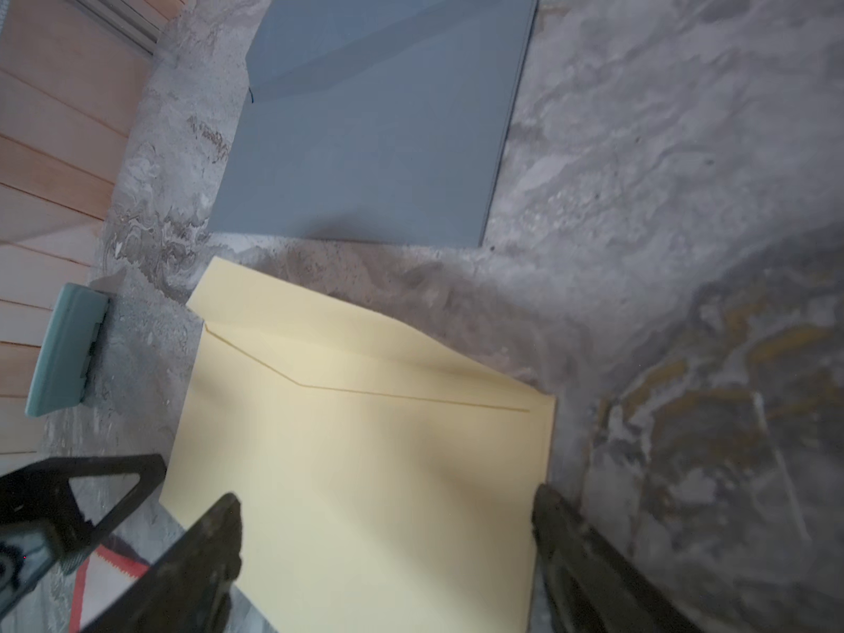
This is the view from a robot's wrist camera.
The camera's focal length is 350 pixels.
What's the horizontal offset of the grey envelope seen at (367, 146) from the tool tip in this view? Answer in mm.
14 millimetres left
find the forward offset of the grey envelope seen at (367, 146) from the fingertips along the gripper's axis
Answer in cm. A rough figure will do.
about 13 centimetres
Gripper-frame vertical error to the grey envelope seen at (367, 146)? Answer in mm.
78 millimetres up
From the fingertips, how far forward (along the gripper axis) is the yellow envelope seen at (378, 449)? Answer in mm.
about 36 millimetres
